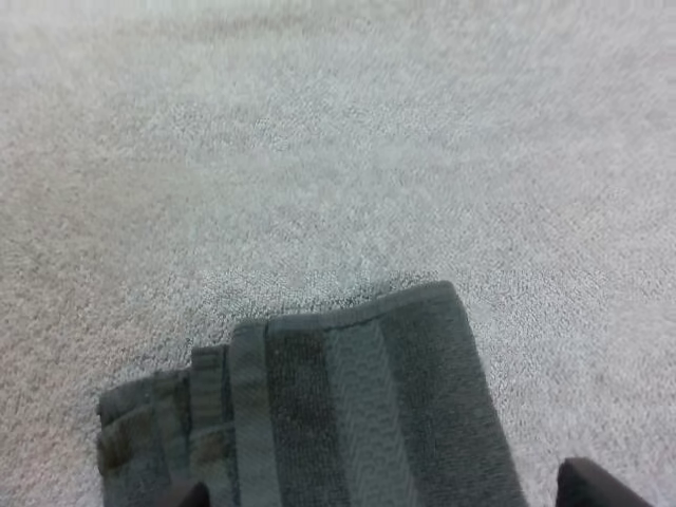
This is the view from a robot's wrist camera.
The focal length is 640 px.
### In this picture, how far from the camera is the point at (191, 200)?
33.4 centimetres

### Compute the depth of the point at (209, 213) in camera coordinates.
33.3 centimetres

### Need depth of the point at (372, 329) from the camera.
30.1 centimetres

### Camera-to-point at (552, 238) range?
34.8 centimetres

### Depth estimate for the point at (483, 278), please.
33.9 centimetres

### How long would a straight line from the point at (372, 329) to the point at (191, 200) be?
11.7 centimetres

